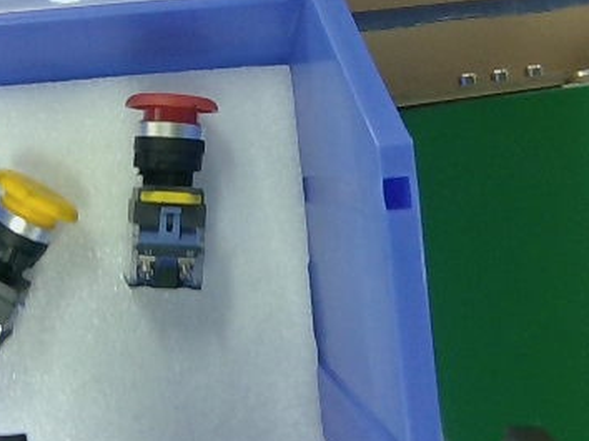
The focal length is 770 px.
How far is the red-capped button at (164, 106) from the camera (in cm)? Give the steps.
Actual span ≈ 3.7 cm
Endpoints: (126, 104), (216, 111)
Span in pixels = √((216 - 126)² + (111 - 104)²) = 90 px
Depth = focal length · actual span / span in pixels = 770 · 3.7 / 90 = 31.7 cm
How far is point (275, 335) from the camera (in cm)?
33.4
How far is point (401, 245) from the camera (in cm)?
23.6
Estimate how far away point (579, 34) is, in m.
0.381
